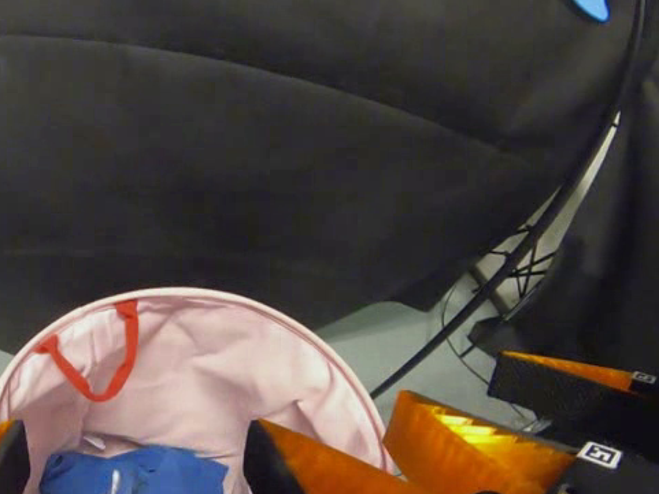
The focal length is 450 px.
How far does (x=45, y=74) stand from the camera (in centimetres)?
38.5

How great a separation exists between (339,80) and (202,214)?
0.29m

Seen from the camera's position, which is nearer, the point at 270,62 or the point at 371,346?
the point at 270,62

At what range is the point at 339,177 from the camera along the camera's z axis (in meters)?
0.64

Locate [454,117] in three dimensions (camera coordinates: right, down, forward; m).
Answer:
(0.201, -0.206, 0.611)

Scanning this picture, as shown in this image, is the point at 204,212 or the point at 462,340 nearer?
the point at 204,212

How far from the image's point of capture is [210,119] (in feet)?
1.67

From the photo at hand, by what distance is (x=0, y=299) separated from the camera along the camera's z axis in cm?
60.5

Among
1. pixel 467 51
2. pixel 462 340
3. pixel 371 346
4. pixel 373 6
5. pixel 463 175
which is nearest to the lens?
pixel 373 6

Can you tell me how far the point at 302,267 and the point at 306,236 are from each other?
75mm

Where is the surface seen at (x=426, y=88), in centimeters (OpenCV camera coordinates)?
(15.8, -24.3, 58.2)

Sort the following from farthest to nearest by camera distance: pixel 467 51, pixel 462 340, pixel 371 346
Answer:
1. pixel 462 340
2. pixel 371 346
3. pixel 467 51

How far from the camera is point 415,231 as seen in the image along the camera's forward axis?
76.5cm

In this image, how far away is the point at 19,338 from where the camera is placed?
0.70 m

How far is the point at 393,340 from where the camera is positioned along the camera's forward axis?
1.24 m

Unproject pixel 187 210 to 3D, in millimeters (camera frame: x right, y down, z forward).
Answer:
(-199, -60, 592)

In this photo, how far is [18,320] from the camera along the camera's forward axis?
0.66m

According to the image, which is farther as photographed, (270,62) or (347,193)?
(347,193)

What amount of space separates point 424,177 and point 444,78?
174 mm

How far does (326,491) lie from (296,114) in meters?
0.52

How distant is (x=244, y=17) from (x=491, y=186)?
0.51m

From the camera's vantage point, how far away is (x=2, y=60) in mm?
348

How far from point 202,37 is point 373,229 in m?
0.42
